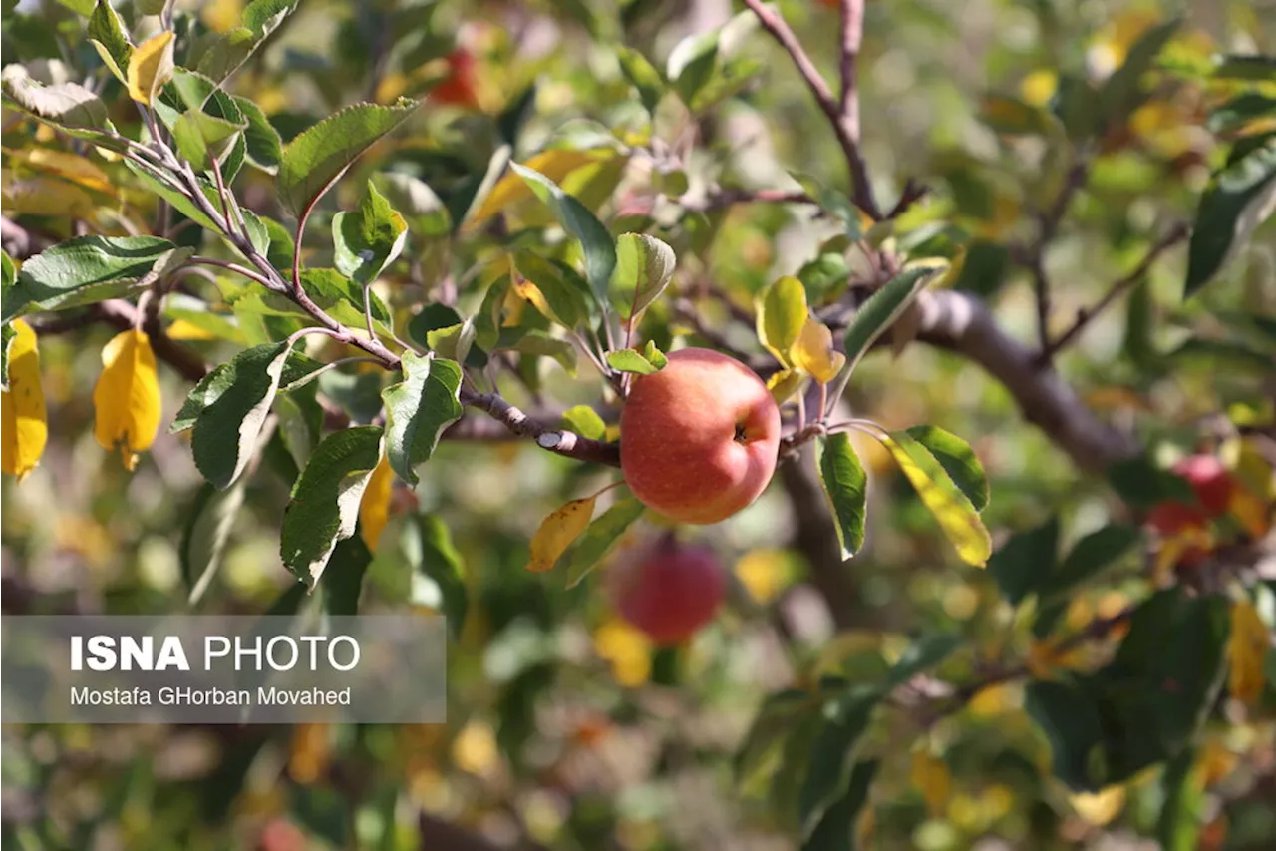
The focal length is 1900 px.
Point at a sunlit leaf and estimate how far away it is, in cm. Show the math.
Position in the image: (328, 500)
Edge pixels: (294, 574), (363, 426)
Span in the image = sqrt((363 - 294)^2 + (574 - 426)^2) = 163 px
True span ≈ 6.4 cm
Distance from the camera = focal length * true span / span in the image = 1900 * 6.4 / 163 = 74.6 cm
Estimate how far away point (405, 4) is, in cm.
117.9
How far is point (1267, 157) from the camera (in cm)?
91.9
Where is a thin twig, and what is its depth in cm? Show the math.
Position in the image: (1115, 291)
Edge pixels: (1039, 360), (1185, 225)
Span in the image = sqrt((1185 - 1039)^2 + (360 - 225)^2) = 199 px
True span ≈ 11.1 cm
Distance from the camera = focal length * true span / span in the image = 1900 * 11.1 / 199 = 106.0 cm
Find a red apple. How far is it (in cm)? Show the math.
Position in the image: (698, 437)
Edge pixels: (680, 522), (718, 353)
Span in the image = sqrt((718 - 680)^2 + (522 - 353)^2) = 173 px
True span ≈ 7.1 cm
Distance from the camera = focal length * true span / span in the image = 1900 * 7.1 / 173 = 78.0 cm
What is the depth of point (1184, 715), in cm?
96.4
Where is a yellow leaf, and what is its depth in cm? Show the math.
Position in the image: (127, 396)
Edge pixels: (126, 468), (129, 331)
Span in the image = sqrt((129 - 126)^2 + (468 - 331)^2) = 137 px
True span ≈ 6.0 cm
Distance from the camera = focal length * true span / span in the image = 1900 * 6.0 / 137 = 83.2 cm
